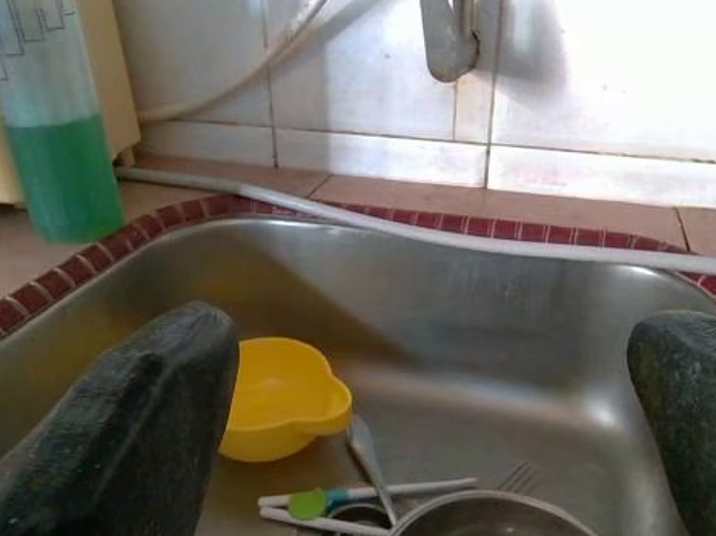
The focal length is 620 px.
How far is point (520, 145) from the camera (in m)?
0.490
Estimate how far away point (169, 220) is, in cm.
47.1
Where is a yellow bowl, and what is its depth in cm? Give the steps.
Location: (288, 400)
Edge pixels: (279, 459), (302, 343)
Size in pixels = √((302 − 279)² + (459 − 343)²) = 118 px
Actual size ≈ 9.1 cm
Depth = focal length × actual size ÷ size in pixels = 620 × 9.1 ÷ 118 = 47.8 cm
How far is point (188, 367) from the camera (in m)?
0.078
